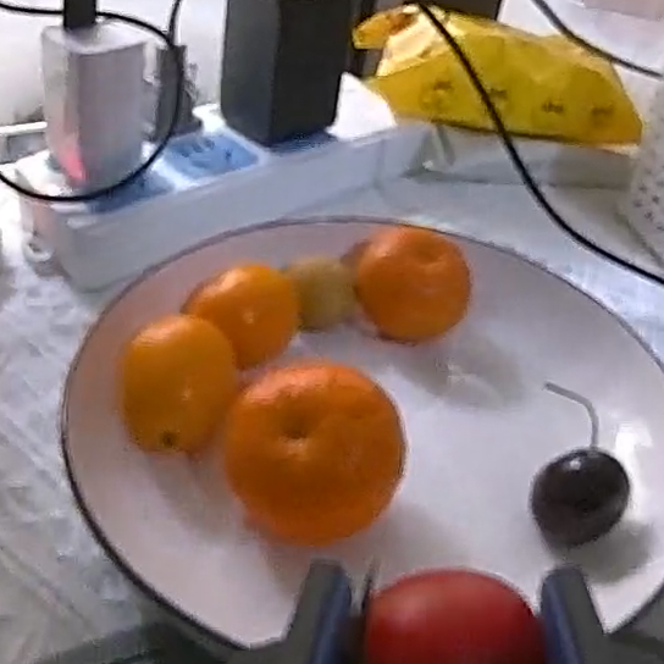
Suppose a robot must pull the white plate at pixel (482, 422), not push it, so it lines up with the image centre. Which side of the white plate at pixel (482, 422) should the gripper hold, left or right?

Left.

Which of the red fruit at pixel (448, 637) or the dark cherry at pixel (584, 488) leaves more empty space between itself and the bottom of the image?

The dark cherry.

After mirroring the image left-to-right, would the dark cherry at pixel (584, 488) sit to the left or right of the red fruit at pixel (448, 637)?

Left.

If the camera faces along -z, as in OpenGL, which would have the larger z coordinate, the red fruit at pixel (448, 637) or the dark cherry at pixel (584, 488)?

The red fruit.

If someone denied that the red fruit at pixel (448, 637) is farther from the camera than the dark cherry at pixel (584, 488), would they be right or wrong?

Right.

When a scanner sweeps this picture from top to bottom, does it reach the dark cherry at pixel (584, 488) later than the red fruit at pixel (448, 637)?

No.

